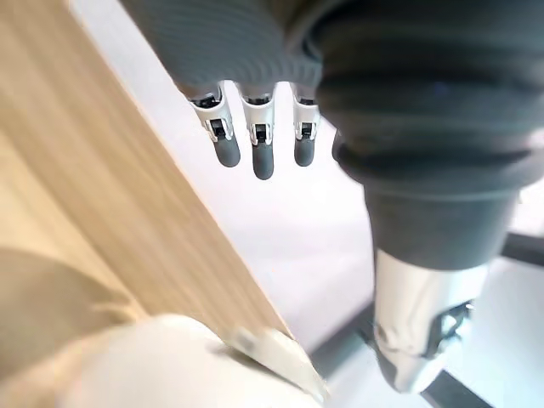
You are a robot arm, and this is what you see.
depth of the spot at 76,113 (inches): 4.7
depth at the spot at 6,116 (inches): 4.4
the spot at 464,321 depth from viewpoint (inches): 3.0
